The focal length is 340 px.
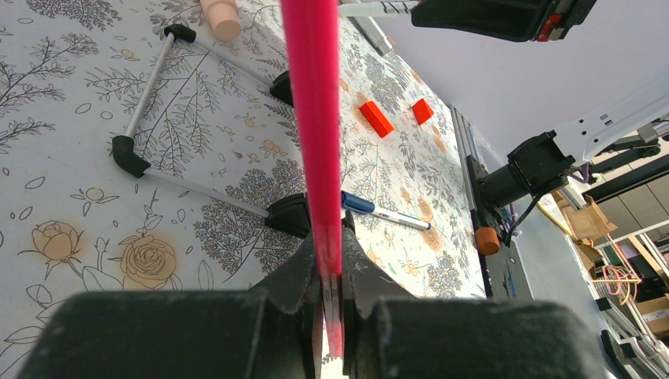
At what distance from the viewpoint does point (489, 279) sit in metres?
0.454

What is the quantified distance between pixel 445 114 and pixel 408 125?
0.249 metres

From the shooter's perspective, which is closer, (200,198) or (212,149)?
(200,198)

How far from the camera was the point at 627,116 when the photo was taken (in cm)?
45.3

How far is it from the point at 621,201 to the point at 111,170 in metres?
5.095

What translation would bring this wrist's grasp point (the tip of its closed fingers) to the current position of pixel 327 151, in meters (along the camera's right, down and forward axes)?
(0.001, -0.026, -0.088)

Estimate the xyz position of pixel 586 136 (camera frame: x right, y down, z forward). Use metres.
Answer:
(0.363, -0.081, 0.486)

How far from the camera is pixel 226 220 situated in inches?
8.60

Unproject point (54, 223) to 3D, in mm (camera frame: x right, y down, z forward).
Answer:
(-130, 14, 154)

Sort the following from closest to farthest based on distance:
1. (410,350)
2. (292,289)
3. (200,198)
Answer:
(410,350) < (292,289) < (200,198)

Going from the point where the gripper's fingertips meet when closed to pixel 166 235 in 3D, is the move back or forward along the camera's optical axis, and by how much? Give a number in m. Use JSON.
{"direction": "forward", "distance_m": 0.038}

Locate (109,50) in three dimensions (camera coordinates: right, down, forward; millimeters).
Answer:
(-151, -95, 223)

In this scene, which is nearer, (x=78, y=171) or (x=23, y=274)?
(x=23, y=274)

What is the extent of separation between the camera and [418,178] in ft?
1.534

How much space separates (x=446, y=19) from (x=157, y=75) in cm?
20.4

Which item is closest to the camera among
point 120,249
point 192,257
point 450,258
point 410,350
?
point 410,350

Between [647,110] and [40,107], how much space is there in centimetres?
62.5

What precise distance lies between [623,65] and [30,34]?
3.256 ft

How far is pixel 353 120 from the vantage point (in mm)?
422

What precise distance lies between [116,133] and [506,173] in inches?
22.28

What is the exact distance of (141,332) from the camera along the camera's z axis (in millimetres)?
31

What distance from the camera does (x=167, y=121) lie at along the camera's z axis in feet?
0.742

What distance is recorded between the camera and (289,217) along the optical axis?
0.778ft

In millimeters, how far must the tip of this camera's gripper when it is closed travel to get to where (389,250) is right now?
190

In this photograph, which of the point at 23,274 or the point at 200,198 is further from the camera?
the point at 200,198

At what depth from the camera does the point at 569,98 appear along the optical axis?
79.7 centimetres

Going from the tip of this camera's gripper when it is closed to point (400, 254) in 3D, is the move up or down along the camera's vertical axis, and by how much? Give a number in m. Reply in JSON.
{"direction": "down", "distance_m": 0.042}
